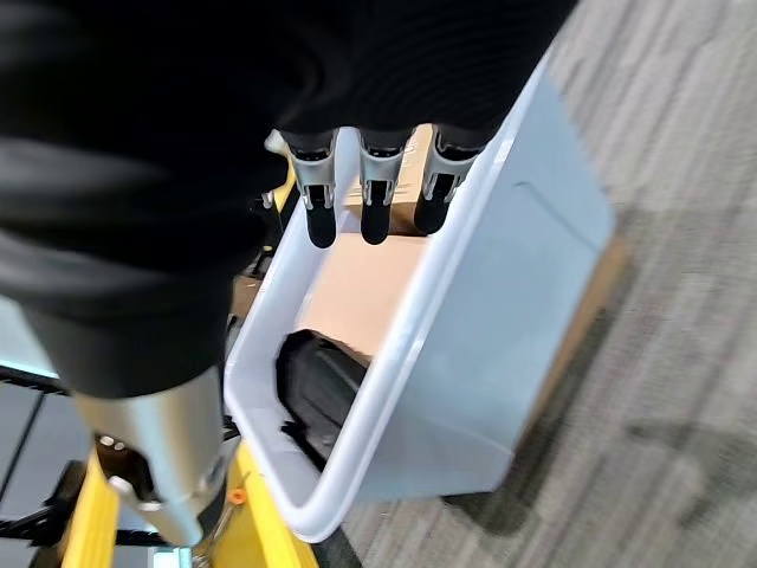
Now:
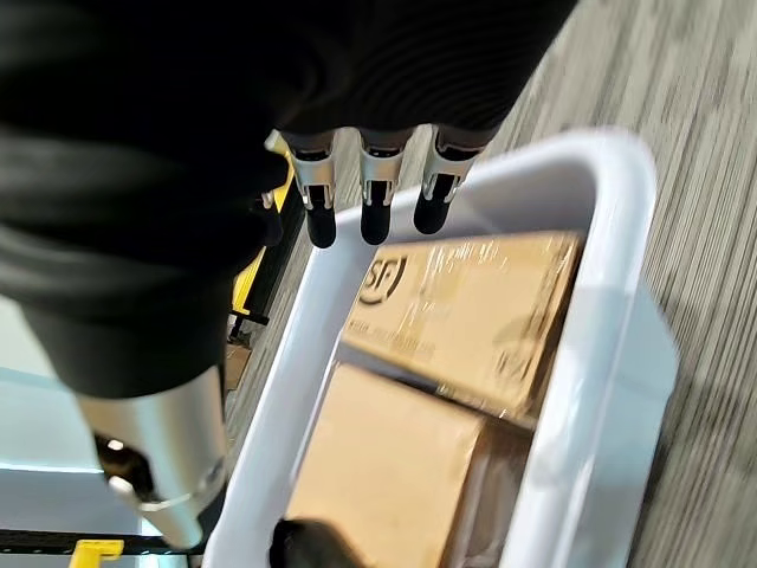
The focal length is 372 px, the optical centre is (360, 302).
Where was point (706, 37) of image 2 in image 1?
out of view
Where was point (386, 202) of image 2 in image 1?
on the gripper
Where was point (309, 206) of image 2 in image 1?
on the gripper
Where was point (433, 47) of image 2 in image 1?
on the gripper
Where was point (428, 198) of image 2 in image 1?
on the gripper
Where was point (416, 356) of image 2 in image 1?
hidden
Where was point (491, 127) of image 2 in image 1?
on the gripper
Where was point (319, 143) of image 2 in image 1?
on the gripper
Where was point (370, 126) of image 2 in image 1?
on the gripper
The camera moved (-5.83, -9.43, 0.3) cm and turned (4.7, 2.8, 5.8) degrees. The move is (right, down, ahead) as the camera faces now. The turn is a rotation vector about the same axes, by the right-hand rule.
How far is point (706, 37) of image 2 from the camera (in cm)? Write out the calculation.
In image 1: out of view, so can't triangulate
Depth by eye ≈ 52.0 cm
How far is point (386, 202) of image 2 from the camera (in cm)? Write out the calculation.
In image 1: it moves with the camera, so can't triangulate
Depth by eye ≈ 16.1 cm
